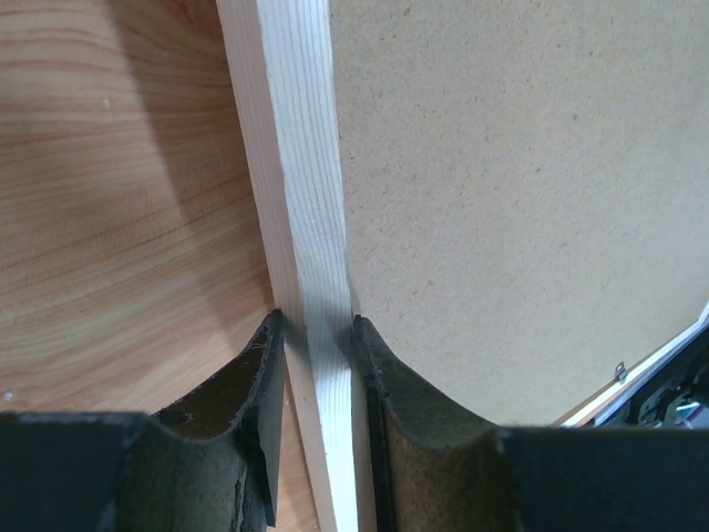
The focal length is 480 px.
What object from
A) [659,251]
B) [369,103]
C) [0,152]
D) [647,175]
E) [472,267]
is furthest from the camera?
[659,251]

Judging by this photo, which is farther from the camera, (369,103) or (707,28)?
(707,28)

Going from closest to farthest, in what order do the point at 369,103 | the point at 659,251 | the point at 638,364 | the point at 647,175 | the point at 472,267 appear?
the point at 369,103, the point at 472,267, the point at 647,175, the point at 659,251, the point at 638,364

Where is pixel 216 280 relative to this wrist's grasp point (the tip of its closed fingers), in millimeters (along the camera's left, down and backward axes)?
(34, -14, -6)

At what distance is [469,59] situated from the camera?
5.90 inches

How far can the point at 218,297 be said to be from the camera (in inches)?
6.20

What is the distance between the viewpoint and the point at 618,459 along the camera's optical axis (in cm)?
3.3

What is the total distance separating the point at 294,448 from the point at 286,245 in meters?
0.116

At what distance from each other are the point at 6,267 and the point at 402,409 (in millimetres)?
108

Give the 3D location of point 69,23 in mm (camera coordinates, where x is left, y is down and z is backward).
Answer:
(66, -56, -106)

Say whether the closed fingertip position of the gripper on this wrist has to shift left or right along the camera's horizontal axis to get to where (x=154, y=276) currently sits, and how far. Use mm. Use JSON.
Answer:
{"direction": "left", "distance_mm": 50}

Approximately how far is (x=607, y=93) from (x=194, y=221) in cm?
16.4

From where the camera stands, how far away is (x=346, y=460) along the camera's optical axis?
0.179 metres

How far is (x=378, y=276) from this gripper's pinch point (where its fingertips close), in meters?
0.029

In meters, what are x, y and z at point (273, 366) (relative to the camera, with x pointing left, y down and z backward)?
(0.018, 0.022, -0.104)

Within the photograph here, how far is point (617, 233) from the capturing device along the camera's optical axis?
244 mm

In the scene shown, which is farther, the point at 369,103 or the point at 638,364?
the point at 638,364

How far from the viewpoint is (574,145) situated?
0.194 metres

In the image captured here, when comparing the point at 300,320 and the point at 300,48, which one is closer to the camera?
the point at 300,48

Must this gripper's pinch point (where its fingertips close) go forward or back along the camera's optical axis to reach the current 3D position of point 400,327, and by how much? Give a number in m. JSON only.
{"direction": "forward", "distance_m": 0.032}

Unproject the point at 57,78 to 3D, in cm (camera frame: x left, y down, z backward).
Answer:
(7.1, -4.5, -10.9)

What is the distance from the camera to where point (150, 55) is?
119mm

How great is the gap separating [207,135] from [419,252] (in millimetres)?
81

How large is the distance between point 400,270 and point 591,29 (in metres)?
0.106

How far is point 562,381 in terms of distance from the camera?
283 millimetres

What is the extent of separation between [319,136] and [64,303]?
8.5cm

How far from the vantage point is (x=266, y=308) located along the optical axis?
0.560 feet
